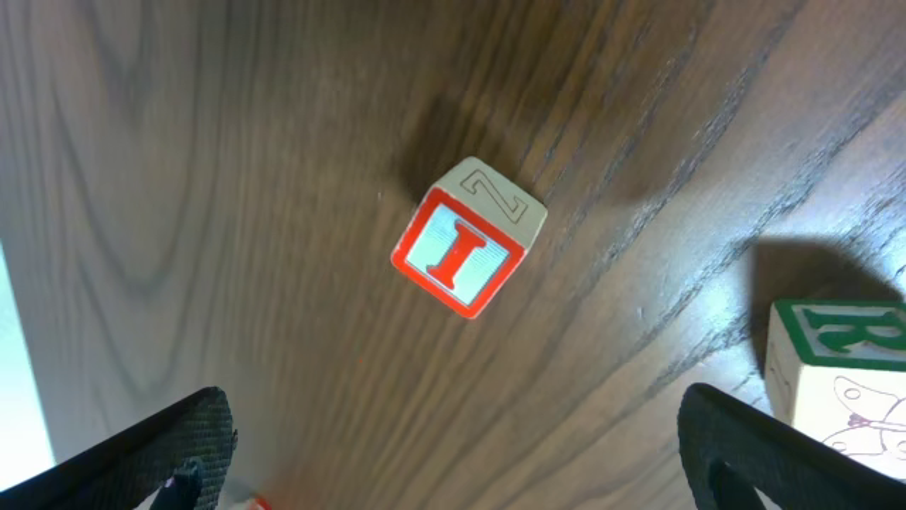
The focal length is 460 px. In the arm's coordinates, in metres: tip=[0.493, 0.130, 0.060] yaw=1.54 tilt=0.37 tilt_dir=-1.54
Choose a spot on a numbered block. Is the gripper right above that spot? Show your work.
Numbered block: at (470, 234)
Where the gripper would land: (525, 274)
Error right in the picture: about -0.008 m
Error up in the picture: about 0.026 m
Picture right, in the arm's axes = (cos(yaw), sin(yaw)) = (cos(1.54), sin(1.54)) = (0.031, 1.000)
Picture up, in the arm's axes = (-sin(yaw), cos(yaw)) = (-1.000, 0.031)
Move = error right * picture right + error up * picture up = -0.008 * (0.031, 1.000) + 0.026 * (-1.000, 0.031) = (-0.026, -0.007) m
Target = tip + move = (0.493, 0.130) + (-0.026, -0.007) = (0.467, 0.123) m
Length of the move = sqrt((-0.026)^2 + (-0.007)^2) = 0.027 m
Lined up (within 0.02 m)? 0.027 >= 0.02, so no
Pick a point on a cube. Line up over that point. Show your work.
Cube: at (835, 363)
Where the gripper would land: (525, 274)
Error right in the picture: about 0.076 m
Error up in the picture: about 0.006 m, ignoring height (the point only appears below the landing spot because of the viewpoint)
Picture right, in the arm's axes = (cos(yaw), sin(yaw)) = (cos(1.54), sin(1.54)) = (0.031, 1.000)
Picture up, in the arm's axes = (-sin(yaw), cos(yaw)) = (-1.000, 0.031)
Move = error right * picture right + error up * picture up = 0.076 * (0.031, 1.000) + 0.006 * (-1.000, 0.031) = (-0.004, 0.076) m
Target = tip + move = (0.493, 0.130) + (-0.004, 0.076) = (0.489, 0.206) m
Length of the move = sqrt((-0.004)^2 + 0.076^2) = 0.076 m
Lined up already (within 0.02 m)? 0.076 >= 0.02, so no
